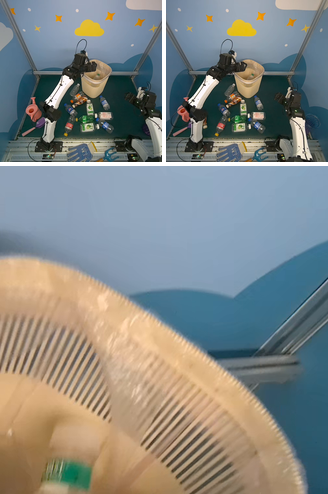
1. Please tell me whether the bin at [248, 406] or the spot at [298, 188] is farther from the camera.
The spot at [298, 188].
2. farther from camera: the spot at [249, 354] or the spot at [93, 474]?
The spot at [249, 354].
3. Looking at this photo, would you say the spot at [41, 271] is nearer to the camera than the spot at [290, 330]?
Yes.
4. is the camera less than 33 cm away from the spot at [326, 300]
No.
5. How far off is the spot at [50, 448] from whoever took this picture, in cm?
34.9 cm.
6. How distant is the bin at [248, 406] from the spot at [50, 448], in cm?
16.8 cm.
